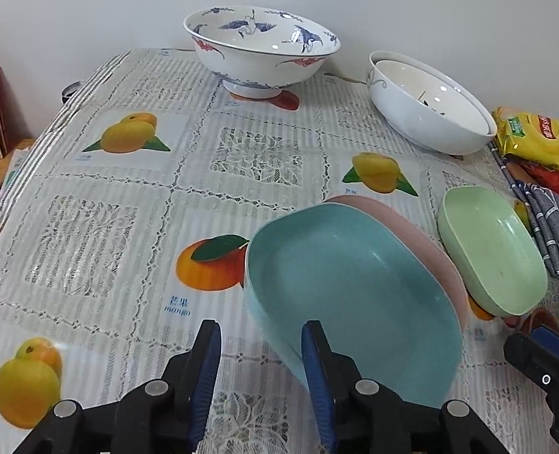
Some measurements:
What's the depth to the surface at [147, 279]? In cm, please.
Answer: 19.2 cm
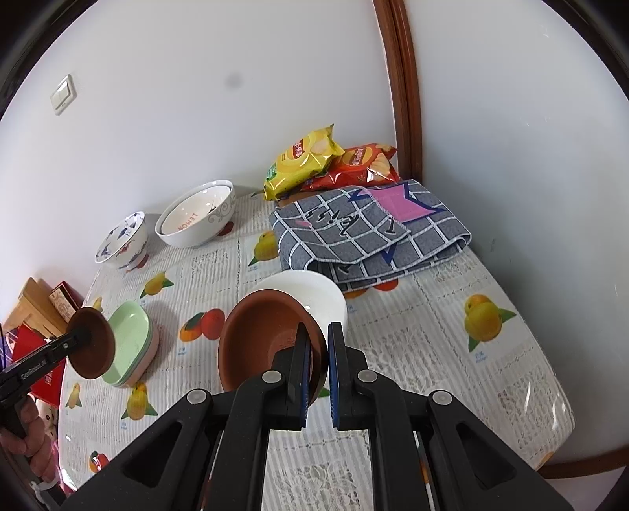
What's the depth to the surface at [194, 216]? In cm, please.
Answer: 52.1 cm
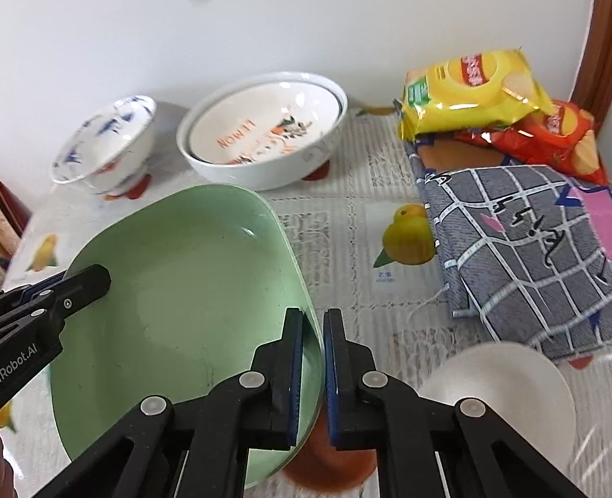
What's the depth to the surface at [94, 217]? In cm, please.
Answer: 37.6 cm
